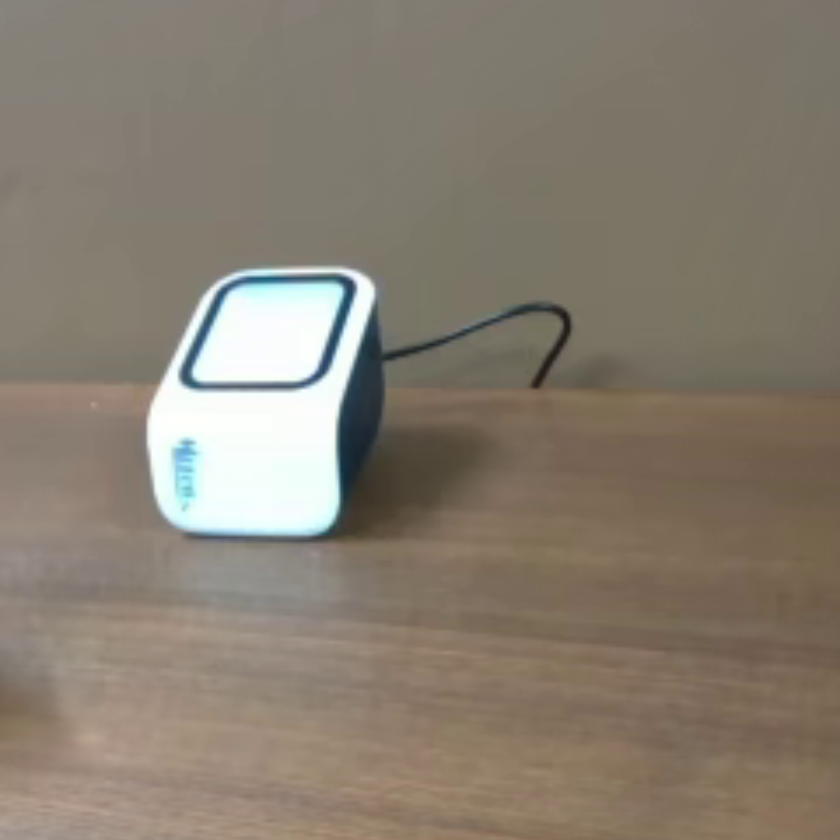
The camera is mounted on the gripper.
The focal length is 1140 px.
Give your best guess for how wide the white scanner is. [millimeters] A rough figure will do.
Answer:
Approximately 106 mm
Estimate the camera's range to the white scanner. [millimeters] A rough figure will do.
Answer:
Approximately 506 mm
